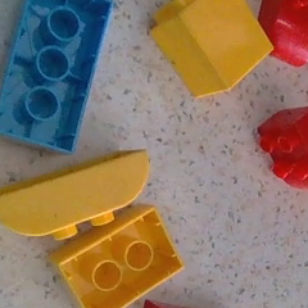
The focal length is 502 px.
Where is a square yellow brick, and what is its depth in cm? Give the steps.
Position in the image: (116, 265)
Endpoints: (70, 290), (167, 234)
Apparent size = sqrt((167 - 70)^2 + (290 - 234)^2) = 112 px
Real size: about 4.6 cm
Depth = focal length * real size / apparent size = 502 * 4.6 / 112 = 20.6 cm
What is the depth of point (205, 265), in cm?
25.4
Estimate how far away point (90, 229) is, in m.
0.22
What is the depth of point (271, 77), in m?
0.26
